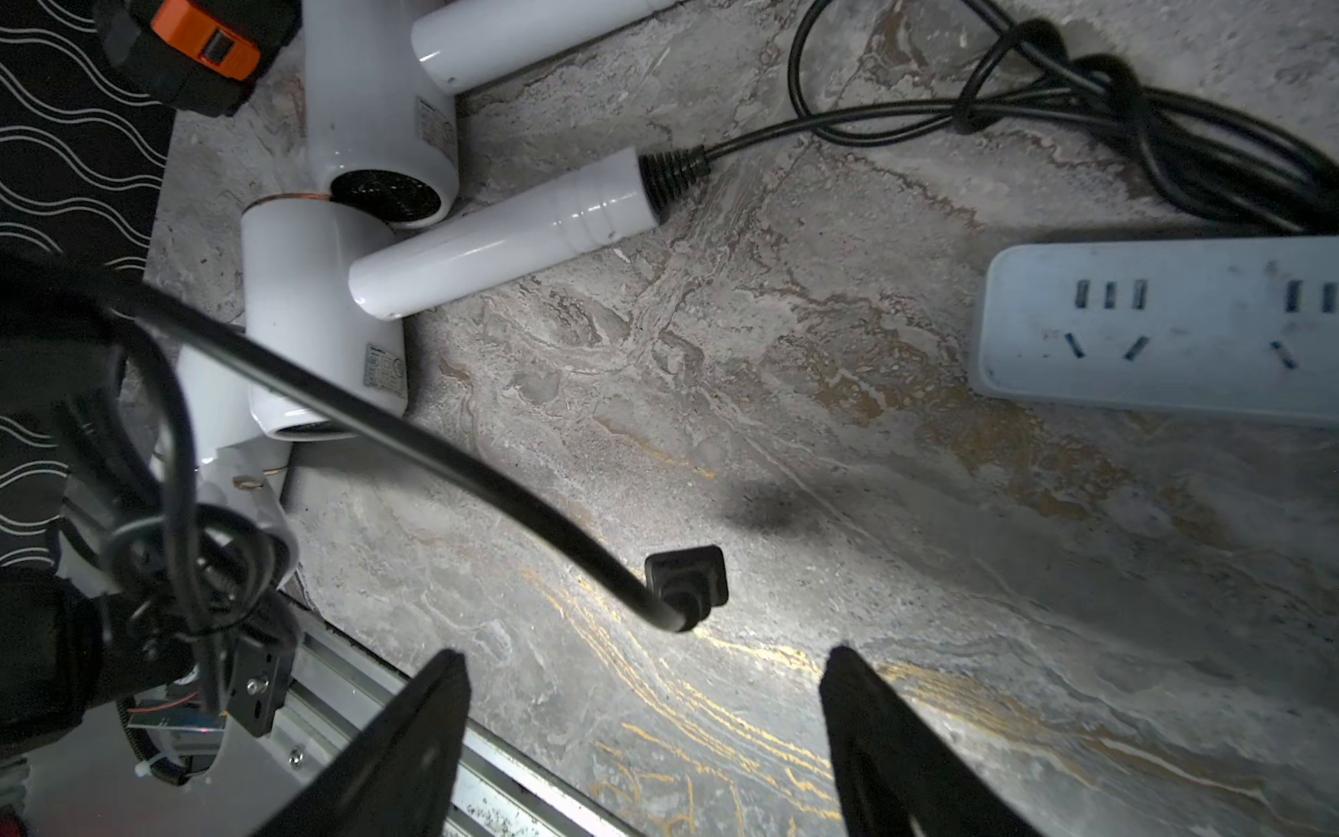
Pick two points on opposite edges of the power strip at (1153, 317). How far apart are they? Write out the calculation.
Physical span: about 4.6 cm
Edge pixels: (1153, 241), (1153, 410)
Span in the image = 410 - 241 = 169 px
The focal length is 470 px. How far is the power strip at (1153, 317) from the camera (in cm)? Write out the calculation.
Depth = focal length * physical span / span in the image = 470 * 4.6 / 169 = 12.8 cm
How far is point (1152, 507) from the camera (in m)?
0.151
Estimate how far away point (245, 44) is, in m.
0.365
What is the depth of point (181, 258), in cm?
42.5
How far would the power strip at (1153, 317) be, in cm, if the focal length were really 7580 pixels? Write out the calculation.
Depth = focal length * physical span / span in the image = 7580 * 4.6 / 169 = 206.3 cm
